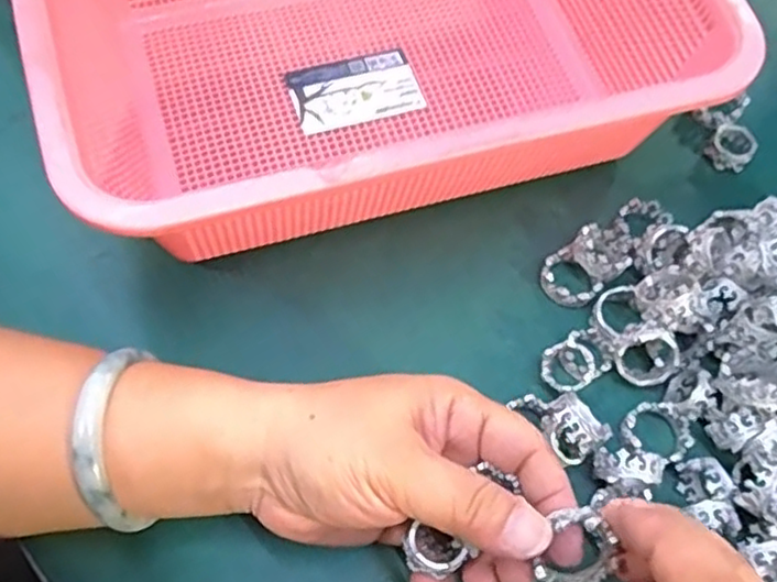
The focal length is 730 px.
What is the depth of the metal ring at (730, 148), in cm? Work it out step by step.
Edges: (703, 148), (758, 148)
Real size ≈ 2.9 cm
Apparent size = 758 - 703 = 55 px
Distance = focal length * real size / apparent size = 730 * 2.9 / 55 = 38.5 cm
